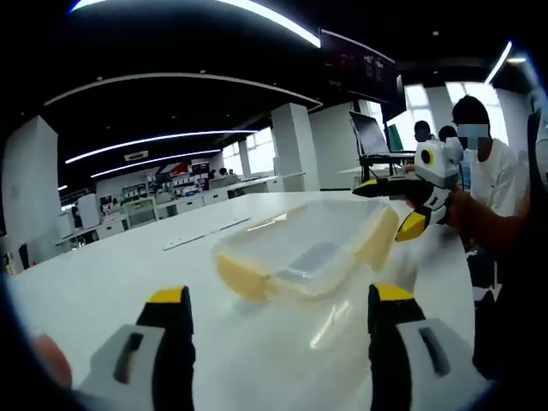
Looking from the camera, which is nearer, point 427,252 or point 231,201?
point 427,252

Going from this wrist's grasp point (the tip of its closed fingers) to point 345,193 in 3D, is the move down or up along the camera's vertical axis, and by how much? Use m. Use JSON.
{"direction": "up", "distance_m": 0.102}

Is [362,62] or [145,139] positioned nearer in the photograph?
[362,62]

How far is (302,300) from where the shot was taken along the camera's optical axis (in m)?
0.091

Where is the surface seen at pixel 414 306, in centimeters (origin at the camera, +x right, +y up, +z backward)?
(6.9, -5.2, -6.0)

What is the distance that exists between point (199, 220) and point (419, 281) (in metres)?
0.723

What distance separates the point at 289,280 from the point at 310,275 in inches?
0.49

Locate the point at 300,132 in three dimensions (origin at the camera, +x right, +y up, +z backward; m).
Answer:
(0.547, 1.819, -4.251)

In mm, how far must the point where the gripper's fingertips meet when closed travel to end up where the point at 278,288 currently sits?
25

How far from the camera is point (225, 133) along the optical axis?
5.580m

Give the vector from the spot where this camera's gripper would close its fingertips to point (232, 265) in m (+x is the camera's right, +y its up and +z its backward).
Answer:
(-0.032, 0.005, -0.004)

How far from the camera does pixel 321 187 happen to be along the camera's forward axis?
5.398 metres

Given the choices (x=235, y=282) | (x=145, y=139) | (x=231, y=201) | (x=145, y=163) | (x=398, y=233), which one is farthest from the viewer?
(x=145, y=163)

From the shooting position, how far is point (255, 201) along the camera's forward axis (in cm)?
91.6

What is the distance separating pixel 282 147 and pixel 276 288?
4.671 meters

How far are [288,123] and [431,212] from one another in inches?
178.99

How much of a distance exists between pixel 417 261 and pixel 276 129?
15.761 ft

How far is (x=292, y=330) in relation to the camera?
0.137 meters

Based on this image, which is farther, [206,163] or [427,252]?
[206,163]

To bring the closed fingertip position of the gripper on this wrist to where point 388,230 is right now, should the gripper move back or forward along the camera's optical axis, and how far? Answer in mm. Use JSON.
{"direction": "forward", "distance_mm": 22}

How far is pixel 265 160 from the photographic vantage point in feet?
18.817

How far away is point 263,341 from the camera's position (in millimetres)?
128

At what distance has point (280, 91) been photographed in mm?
3360

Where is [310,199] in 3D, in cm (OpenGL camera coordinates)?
(13.2, 2.4, -73.5)

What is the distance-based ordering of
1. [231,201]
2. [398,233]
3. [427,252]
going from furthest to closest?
[231,201] > [427,252] > [398,233]

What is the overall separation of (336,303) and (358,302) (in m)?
0.023

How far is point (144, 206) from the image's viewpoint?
1786 millimetres
